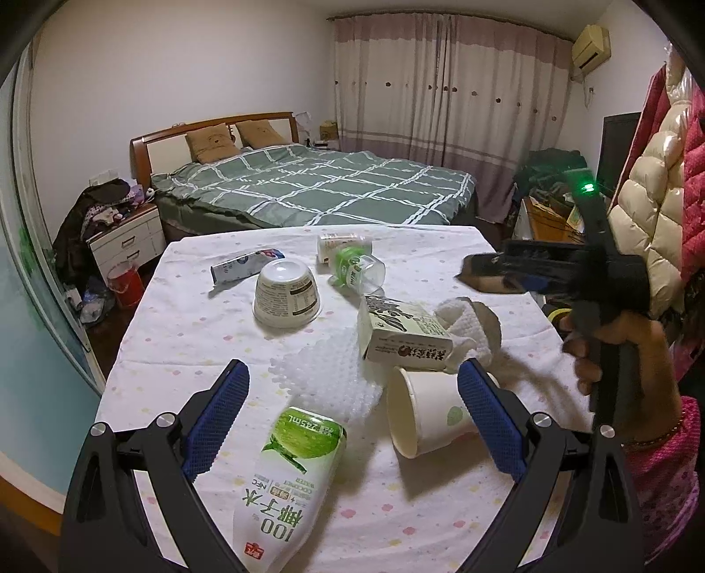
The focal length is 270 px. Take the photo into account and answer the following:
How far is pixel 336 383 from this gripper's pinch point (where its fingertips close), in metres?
0.072

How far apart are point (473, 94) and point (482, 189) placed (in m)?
1.100

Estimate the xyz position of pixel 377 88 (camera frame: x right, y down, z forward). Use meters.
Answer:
(0.332, -2.411, 2.567)

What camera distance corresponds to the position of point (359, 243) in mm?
411

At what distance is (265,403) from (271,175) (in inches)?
68.64

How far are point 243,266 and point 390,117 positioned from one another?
3.136 meters

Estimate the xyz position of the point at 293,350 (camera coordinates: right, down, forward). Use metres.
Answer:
(-0.061, 0.065, 0.284)

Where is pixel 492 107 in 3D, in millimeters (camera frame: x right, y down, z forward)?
(1511, -1938, 2095)

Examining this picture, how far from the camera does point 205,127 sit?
5.963ft

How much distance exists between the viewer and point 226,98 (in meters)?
1.890

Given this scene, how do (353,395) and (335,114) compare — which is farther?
(335,114)

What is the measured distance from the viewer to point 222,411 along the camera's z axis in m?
0.085

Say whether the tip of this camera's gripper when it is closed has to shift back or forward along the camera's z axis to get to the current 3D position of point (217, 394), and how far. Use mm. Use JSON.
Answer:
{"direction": "back", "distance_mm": 45}

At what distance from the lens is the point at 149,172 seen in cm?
152.2

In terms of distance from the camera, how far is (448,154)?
2613mm

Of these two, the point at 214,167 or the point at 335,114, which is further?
the point at 335,114

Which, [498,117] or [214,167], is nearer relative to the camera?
[214,167]

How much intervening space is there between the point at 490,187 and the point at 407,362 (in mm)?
2996

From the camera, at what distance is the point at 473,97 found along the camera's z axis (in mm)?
2134

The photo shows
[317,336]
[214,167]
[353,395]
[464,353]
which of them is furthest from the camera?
[214,167]

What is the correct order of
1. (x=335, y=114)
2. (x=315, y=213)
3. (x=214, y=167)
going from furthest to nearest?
1. (x=335, y=114)
2. (x=214, y=167)
3. (x=315, y=213)

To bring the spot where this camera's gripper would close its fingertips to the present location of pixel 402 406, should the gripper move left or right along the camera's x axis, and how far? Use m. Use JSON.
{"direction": "right", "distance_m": 0.041}

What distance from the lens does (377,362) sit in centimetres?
20.8

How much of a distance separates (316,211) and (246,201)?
0.399 m

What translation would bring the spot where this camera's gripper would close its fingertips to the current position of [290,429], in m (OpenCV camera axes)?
(-0.039, 0.057, 0.029)

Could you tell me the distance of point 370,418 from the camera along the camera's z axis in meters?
0.224

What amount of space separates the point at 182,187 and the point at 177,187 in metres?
0.067
